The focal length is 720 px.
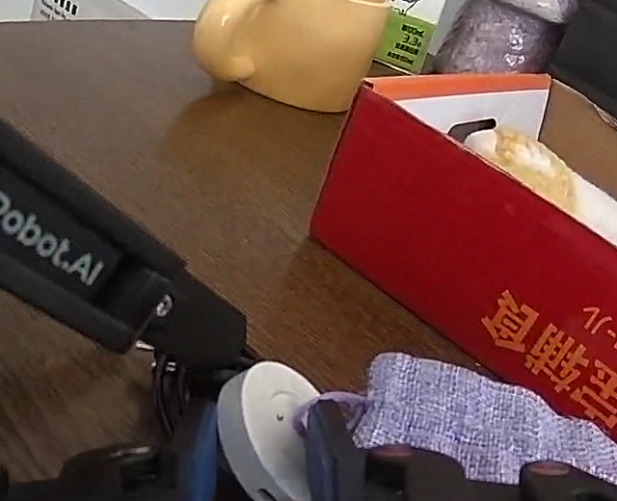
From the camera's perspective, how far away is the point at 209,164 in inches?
13.14

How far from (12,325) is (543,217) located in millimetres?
174

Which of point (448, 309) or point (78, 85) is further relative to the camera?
point (78, 85)

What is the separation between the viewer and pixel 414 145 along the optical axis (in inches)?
10.21

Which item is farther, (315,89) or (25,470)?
(315,89)

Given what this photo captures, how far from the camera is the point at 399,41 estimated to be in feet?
1.943

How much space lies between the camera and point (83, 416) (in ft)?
0.600

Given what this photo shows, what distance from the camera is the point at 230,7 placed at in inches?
14.85

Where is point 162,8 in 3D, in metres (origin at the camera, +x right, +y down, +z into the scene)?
(-0.213, -0.360, 1.007)

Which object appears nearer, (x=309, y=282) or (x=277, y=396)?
(x=277, y=396)

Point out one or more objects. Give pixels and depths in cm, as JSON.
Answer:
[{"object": "white round plug", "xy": [262, 443], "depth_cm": 12.7}]

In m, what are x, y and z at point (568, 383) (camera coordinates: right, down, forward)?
(0.093, 0.047, 0.242)

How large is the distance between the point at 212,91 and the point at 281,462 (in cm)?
32.1

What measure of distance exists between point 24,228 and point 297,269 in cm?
19.0

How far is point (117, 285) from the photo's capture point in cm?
11.0

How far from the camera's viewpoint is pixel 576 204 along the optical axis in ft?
1.057

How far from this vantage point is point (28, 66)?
36.3 centimetres
